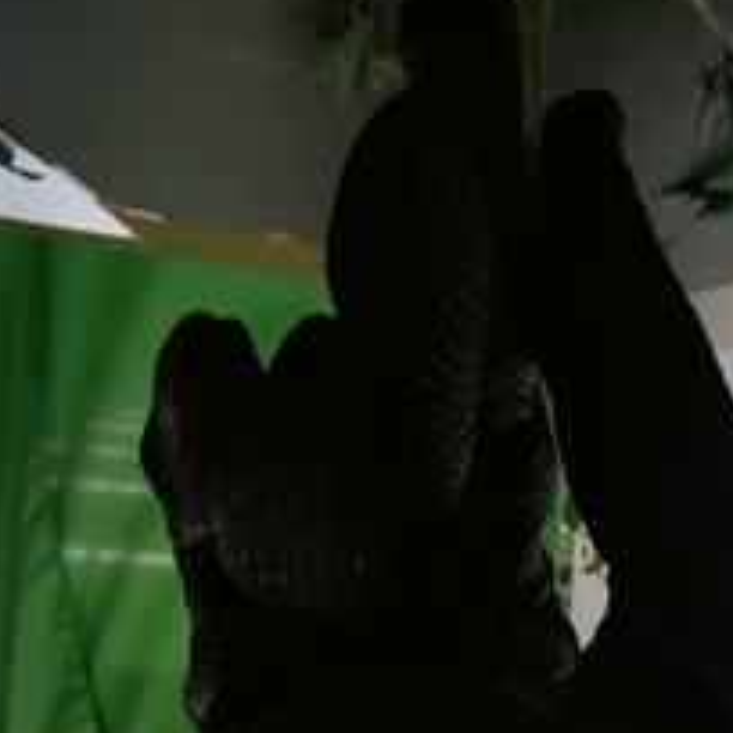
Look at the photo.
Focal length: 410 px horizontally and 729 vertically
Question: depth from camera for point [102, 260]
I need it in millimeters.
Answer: around 1195 millimeters

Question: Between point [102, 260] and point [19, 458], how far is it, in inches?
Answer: around 14.7 inches

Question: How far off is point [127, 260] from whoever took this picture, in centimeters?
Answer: around 121.1 centimeters

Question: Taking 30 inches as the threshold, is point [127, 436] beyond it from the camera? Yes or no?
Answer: yes

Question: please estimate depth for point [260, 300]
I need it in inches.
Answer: around 50.9 inches

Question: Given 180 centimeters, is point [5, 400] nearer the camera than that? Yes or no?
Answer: yes

